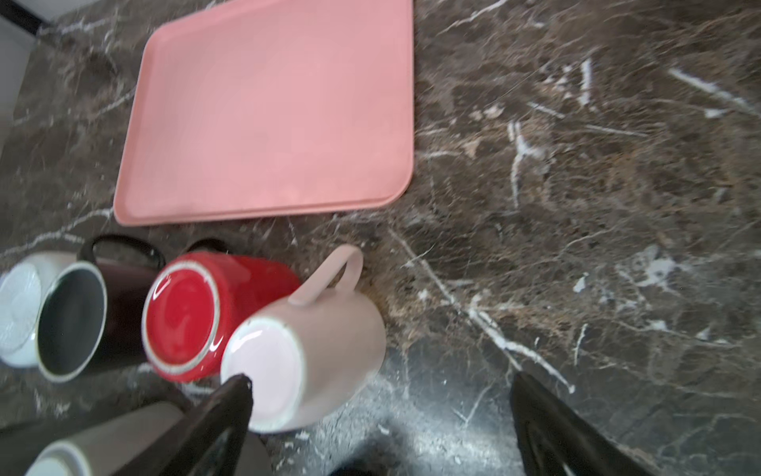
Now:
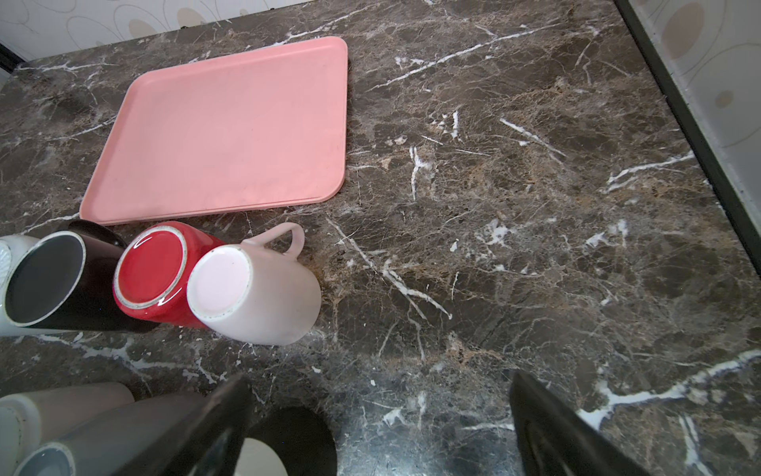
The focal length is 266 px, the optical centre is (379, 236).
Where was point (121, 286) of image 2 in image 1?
[149, 339]
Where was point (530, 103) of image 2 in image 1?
[732, 36]
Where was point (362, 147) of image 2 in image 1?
[436, 123]
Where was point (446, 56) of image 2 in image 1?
out of view
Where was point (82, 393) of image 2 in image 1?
[136, 429]
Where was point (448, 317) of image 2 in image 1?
[569, 389]
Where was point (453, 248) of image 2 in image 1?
[579, 286]
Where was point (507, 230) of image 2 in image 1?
[674, 265]
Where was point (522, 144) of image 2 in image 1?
[712, 115]
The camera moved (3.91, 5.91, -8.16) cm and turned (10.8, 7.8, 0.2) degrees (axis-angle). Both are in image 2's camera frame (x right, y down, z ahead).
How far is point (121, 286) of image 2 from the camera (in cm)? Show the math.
Same point in image 1: (149, 339)
Lens distortion: small
With the camera's turn undone = (149, 339) rotated by (-10.8, -7.8, -0.2) degrees = (45, 426)
Disparity in y = 426 - 286 = 140 px
Pixels from centre = 426 - 236 = 190 px
Depth = (focal length * move down - pixels from centre * move ahead) / disparity = (266 * 5.91 - 190 * (-8.16)) / 140 = (1572.06 - (-1550.4)) / 140 = 3122.46 / 140 = 22.3 cm
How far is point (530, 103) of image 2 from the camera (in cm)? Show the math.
Same point in image 1: (732, 36)
Lens distortion: small, but non-square pixels can throw off triangulation
Depth by eye: about 32.8 cm
